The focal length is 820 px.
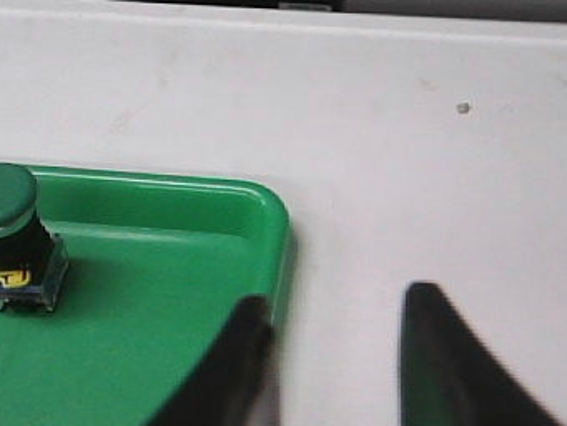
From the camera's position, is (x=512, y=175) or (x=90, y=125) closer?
(x=512, y=175)

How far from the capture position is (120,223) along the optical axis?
1.533ft

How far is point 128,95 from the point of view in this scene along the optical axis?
0.538 metres

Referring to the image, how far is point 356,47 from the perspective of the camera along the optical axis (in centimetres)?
56.1

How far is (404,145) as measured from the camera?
501 mm

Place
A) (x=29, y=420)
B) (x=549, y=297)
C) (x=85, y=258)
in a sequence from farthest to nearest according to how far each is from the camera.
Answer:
1. (x=85, y=258)
2. (x=549, y=297)
3. (x=29, y=420)

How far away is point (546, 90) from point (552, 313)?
0.559 ft

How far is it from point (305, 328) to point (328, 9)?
26.9 cm

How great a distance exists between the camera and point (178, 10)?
0.593 meters

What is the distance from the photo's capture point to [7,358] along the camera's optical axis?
0.421m

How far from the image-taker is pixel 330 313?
428mm

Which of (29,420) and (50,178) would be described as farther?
(50,178)

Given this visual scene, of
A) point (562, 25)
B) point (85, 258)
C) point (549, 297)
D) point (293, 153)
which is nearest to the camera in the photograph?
point (549, 297)

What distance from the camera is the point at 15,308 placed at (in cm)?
43.3

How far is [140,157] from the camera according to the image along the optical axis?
503 millimetres

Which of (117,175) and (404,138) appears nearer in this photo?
(117,175)

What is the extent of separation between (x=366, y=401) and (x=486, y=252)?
0.110m

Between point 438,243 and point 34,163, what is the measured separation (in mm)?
245

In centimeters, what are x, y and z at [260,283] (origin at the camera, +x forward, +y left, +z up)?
(41.8, 1.1, -3.5)

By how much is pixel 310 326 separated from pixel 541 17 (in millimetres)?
303

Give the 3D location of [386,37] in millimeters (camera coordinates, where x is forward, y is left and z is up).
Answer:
(566, -73, 123)

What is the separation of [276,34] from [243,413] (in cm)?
49.4

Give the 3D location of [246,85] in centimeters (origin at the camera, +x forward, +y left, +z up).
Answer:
(53.9, 2.4, 8.4)
